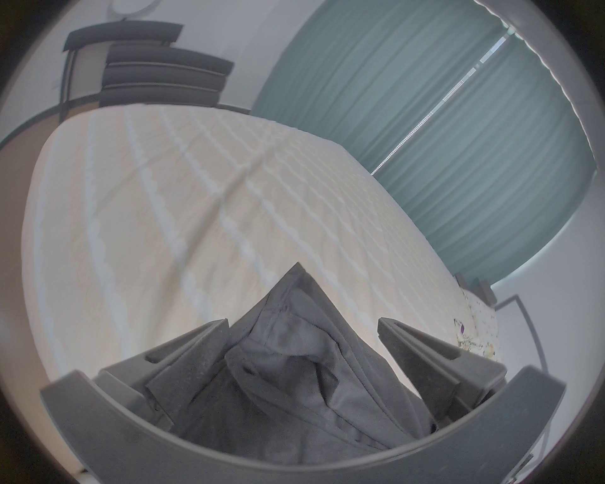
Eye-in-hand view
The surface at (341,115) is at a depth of 50.6 inches.
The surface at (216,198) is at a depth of 7.8 inches.
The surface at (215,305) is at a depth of 5.2 inches.
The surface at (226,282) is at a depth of 5.9 inches.
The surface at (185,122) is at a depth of 10.1 inches.
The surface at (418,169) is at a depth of 44.3 inches.
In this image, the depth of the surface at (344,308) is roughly 8.5 inches.
